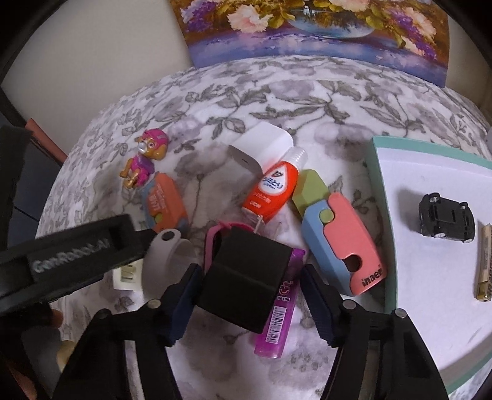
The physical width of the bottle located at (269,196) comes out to 26 millimeters.
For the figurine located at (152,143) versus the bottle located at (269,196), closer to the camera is the bottle.
